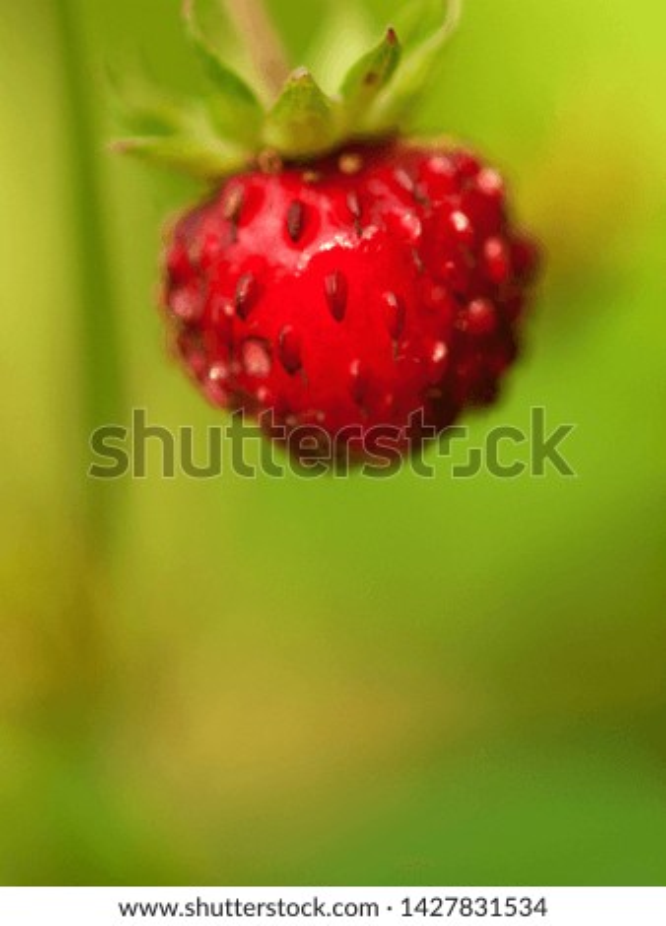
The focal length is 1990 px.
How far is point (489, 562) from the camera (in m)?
0.080
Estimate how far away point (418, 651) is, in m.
0.079
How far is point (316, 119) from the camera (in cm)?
6.7
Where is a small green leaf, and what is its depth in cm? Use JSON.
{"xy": [184, 154], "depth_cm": 6.9}
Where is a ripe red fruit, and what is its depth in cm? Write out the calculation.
Location: (351, 292)
Edges: (170, 312), (532, 272)
Size in pixels = √((532 − 170)² + (312 − 272)²) = 364 px
Actual size ≈ 1.2 cm
Distance from the camera = focal length × actual size ÷ size in pixels = 1990 × 1.2 ÷ 364 = 6.6 cm
